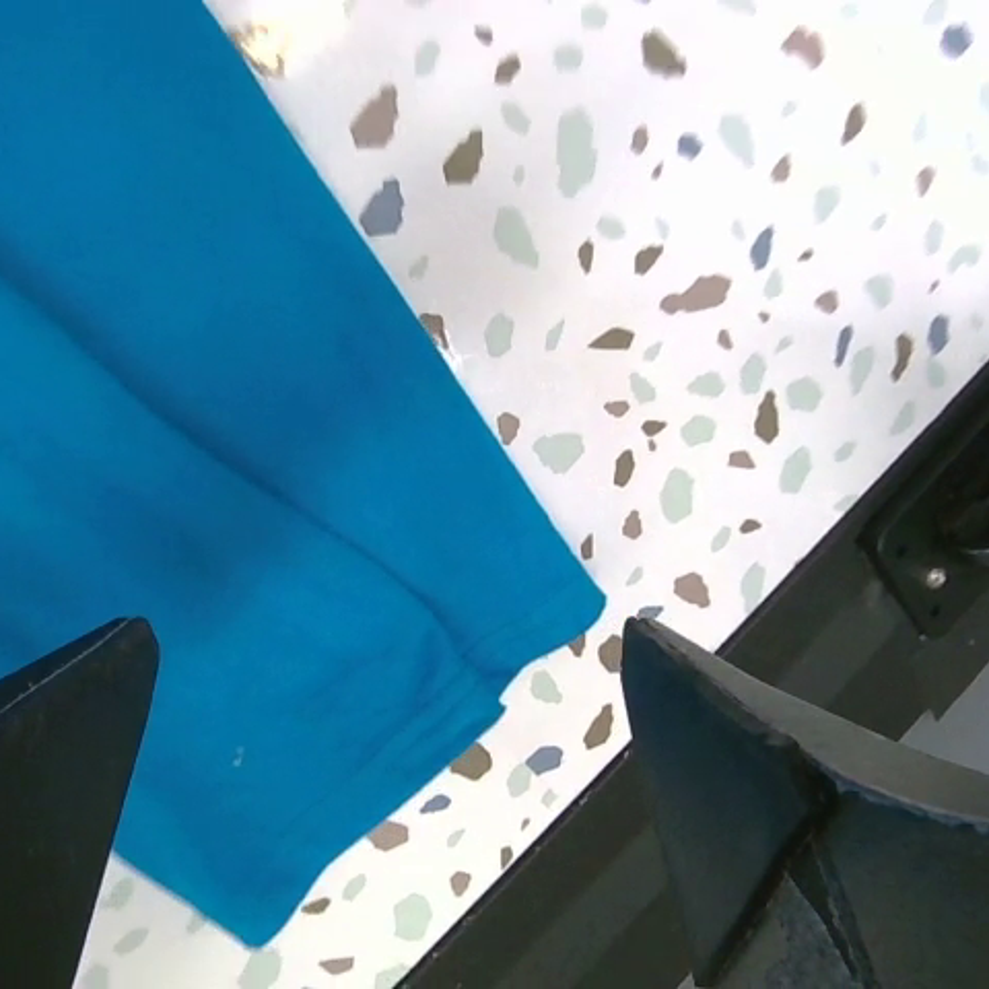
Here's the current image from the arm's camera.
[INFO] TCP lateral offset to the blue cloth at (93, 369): left 86 millimetres
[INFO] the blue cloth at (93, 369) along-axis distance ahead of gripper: 99 millimetres
